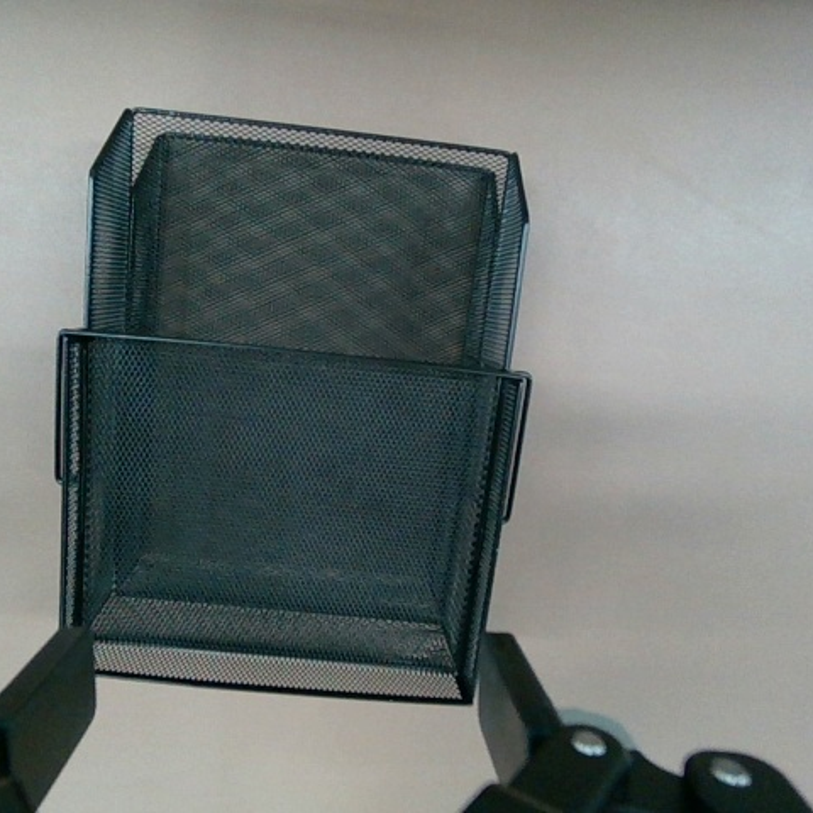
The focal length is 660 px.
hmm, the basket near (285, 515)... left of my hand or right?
left
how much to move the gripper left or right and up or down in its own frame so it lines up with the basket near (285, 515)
2.6 centimeters to the left, 6.3 centimeters down.
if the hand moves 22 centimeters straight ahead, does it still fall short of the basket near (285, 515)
Yes.
